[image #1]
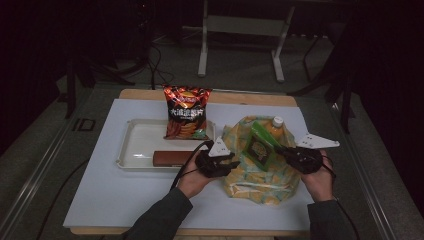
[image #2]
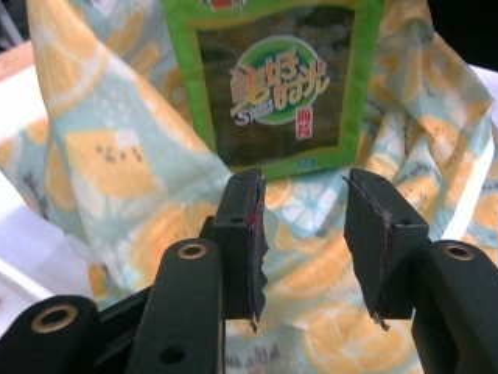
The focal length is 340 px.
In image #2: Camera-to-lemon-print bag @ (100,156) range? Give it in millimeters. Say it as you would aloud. One hundred seven millimetres.
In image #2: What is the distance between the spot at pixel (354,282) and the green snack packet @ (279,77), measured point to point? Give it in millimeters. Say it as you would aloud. One hundred eleven millimetres.
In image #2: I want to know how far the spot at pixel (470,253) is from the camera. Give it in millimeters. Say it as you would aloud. Fifty-nine millimetres.
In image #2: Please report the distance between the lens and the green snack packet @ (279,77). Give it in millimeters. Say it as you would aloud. One hundred seventy-nine millimetres.
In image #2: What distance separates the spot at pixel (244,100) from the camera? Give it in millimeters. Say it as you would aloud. One hundred eighty-six millimetres.
